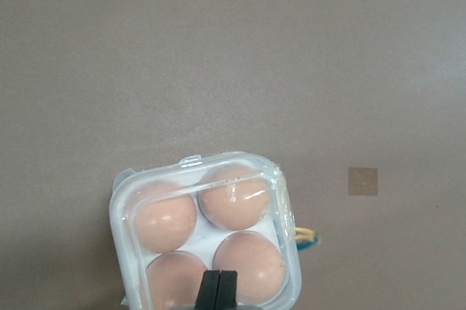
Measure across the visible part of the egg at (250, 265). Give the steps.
True span ≈ 4.4 cm
Edges: (229, 235), (273, 296)
Apparent span = √((273 − 229)² + (296 − 235)²) = 75 px
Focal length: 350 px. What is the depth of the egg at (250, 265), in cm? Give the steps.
Depth = focal length × true span ÷ apparent span = 350 × 4.4 ÷ 75 = 20.5 cm
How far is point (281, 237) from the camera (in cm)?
22.8
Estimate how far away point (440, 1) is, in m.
0.34
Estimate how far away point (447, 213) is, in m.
0.32
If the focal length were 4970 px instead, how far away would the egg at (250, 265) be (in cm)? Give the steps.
Depth = focal length × true span ÷ apparent span = 4970 × 4.4 ÷ 75 = 291.6 cm
